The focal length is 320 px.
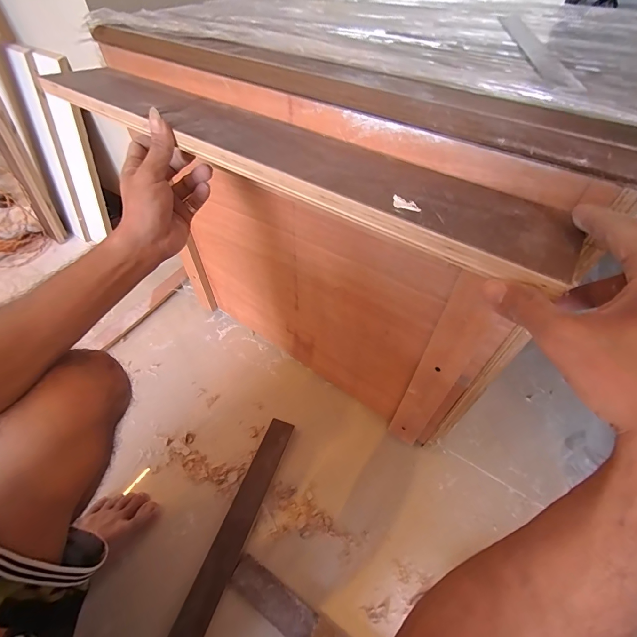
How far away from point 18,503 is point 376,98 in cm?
52.1

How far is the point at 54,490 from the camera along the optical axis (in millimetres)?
335

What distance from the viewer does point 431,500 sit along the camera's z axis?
1.955 ft

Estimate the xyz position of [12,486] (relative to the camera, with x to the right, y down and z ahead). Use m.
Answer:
(-0.301, 0.165, 0.319)

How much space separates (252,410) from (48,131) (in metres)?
0.960

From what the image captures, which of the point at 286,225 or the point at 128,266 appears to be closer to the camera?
the point at 128,266

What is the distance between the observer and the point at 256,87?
36.1 cm

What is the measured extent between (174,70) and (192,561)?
0.739m

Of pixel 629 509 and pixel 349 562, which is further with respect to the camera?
pixel 349 562

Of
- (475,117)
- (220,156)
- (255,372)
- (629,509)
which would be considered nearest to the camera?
(629,509)

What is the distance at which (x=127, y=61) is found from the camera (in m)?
0.460

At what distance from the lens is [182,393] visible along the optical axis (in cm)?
73.4

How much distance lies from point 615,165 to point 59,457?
54.4 centimetres

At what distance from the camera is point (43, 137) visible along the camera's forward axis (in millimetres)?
912

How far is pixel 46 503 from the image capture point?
332 millimetres

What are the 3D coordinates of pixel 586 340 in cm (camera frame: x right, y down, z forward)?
(13.6, 1.1, 16.4)

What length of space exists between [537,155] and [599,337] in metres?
0.162

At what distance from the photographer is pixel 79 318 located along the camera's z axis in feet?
1.094

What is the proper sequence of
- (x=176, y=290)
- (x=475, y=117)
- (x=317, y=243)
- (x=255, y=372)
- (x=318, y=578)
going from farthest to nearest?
(x=176, y=290) > (x=255, y=372) > (x=318, y=578) > (x=317, y=243) > (x=475, y=117)

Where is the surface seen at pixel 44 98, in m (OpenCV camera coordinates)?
(-0.704, -0.567, 0.832)

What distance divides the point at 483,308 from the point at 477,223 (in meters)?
0.126

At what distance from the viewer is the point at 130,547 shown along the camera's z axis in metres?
0.548

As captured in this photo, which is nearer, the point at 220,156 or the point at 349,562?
the point at 220,156
